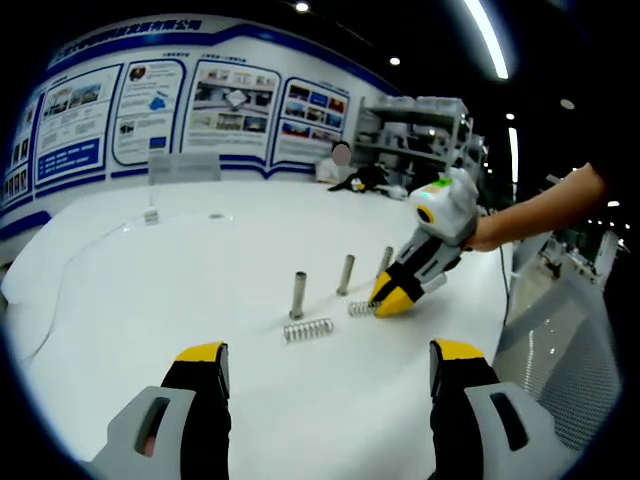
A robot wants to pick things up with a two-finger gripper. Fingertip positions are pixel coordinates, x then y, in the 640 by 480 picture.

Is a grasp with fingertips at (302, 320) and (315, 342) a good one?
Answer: No

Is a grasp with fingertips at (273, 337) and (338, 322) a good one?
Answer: Yes

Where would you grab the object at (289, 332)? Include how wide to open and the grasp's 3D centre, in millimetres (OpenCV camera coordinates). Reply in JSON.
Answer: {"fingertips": [[276, 336], [337, 324]], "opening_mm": 71, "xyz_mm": [-19, 92, 214]}

